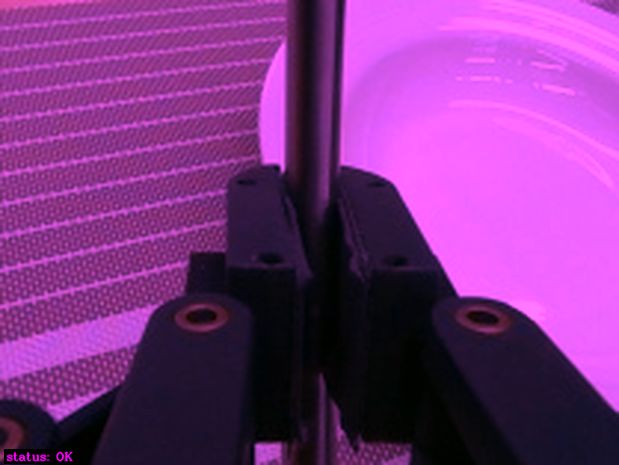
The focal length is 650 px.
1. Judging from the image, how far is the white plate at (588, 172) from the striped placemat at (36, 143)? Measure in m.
Approximately 0.215 m
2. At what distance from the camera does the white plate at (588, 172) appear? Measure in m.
Approximately 0.269 m
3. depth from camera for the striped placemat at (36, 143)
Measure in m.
Approximately 0.225 m
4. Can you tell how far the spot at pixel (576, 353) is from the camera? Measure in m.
Approximately 0.218 m
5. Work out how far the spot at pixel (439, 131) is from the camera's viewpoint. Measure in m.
Approximately 0.263 m
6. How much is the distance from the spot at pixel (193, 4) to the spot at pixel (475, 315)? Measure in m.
Approximately 0.249 m
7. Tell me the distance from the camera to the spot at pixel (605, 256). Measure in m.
Approximately 0.246 m
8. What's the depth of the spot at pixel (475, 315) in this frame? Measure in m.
Approximately 0.078 m
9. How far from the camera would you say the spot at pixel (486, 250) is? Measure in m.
Approximately 0.236 m
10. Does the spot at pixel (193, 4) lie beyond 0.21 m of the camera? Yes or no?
Yes
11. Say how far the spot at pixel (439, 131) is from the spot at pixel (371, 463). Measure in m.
Approximately 0.135 m
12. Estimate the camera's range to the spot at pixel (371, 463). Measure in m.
Approximately 0.187 m
